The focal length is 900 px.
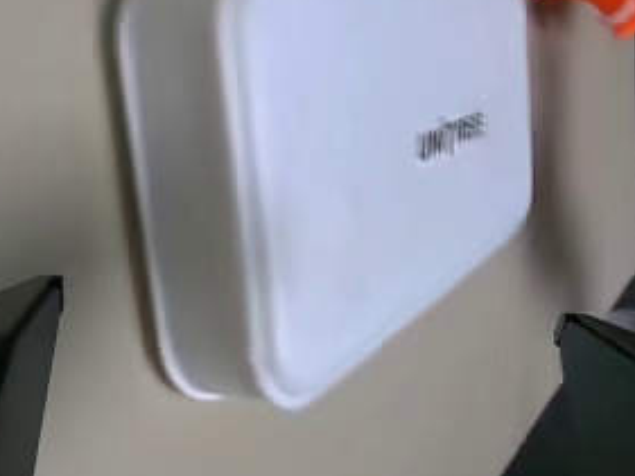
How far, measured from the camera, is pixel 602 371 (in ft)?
0.38

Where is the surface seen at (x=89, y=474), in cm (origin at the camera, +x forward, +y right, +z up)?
(16.3, -4.3, -4.5)

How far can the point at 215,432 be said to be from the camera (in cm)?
19.9

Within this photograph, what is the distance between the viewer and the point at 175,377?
0.598 ft

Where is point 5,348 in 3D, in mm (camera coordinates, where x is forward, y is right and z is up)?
(94, -34, -12)

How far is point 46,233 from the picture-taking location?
155 millimetres

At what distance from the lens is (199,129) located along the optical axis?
6.60 inches

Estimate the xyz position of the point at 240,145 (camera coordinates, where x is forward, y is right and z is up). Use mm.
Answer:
(166, -14, 17)

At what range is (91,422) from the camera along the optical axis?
0.16m

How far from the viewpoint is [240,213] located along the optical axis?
0.551ft

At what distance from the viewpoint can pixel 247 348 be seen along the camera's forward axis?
173 mm

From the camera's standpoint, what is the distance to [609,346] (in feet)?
0.38
